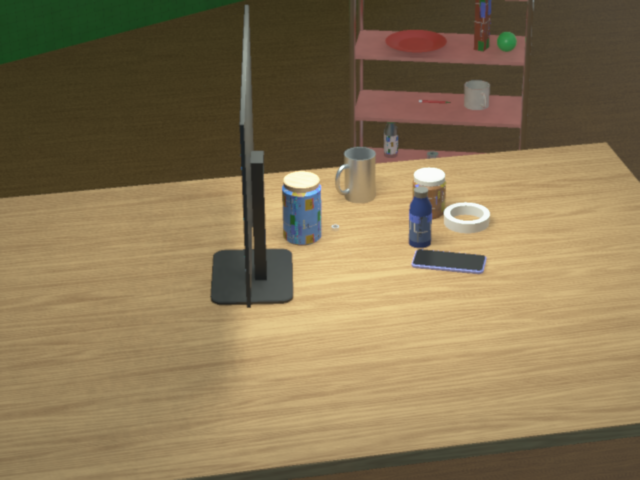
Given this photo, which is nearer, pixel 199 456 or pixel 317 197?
pixel 199 456

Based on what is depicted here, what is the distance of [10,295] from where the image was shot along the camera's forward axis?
3.21 metres

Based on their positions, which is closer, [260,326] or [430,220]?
[260,326]

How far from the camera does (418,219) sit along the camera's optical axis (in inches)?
131.03

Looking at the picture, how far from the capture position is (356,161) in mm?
3500

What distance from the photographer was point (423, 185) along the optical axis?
11.280 feet

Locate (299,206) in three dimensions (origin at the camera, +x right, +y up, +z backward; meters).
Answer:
(-0.044, 0.072, -3.327)

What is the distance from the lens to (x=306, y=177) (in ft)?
10.99

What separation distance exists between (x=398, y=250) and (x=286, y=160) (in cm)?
224.8

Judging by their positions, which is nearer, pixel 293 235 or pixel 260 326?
pixel 260 326

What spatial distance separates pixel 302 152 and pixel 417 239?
7.567 ft

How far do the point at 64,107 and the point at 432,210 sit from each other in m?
2.86

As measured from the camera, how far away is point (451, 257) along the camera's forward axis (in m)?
3.31

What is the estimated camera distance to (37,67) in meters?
6.36

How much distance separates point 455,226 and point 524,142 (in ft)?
6.26

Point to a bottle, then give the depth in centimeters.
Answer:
[420,219], 332.7 centimeters

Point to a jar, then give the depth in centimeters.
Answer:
(434,188), 343.8 centimeters

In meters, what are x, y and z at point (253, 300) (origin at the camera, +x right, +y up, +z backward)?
(-0.135, -0.123, -3.158)

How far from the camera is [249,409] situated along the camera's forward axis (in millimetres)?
2837
